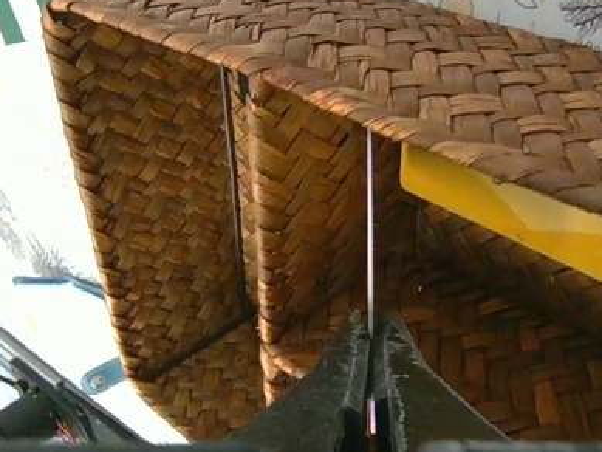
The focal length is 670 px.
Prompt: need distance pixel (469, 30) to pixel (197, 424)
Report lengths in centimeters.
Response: 21.2 cm.

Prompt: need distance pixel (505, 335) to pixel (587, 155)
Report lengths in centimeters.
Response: 10.7 cm.

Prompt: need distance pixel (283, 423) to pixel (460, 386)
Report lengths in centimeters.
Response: 13.0 cm.

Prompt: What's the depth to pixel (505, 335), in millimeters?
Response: 219 mm.

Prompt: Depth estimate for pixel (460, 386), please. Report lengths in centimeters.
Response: 20.0 cm.

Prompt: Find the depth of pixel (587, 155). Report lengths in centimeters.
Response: 12.6 cm.

